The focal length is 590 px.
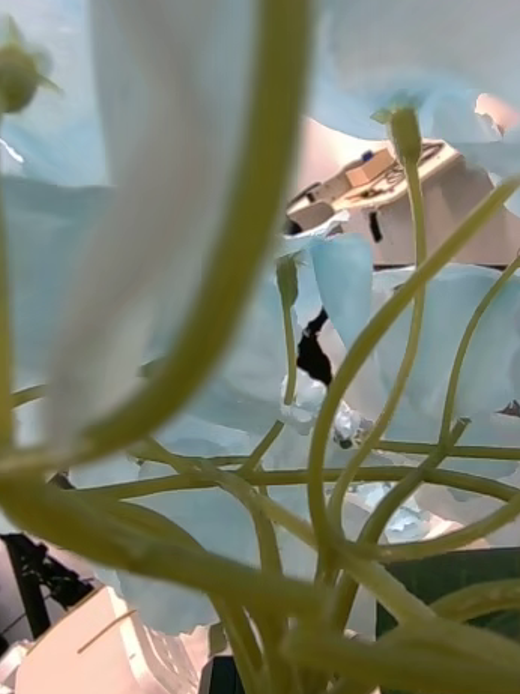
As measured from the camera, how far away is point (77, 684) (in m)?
0.746

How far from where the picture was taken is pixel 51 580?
3.507 ft

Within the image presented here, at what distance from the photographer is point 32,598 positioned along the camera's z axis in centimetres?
110.1

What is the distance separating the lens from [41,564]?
1.068 metres

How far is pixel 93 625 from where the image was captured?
0.845 meters
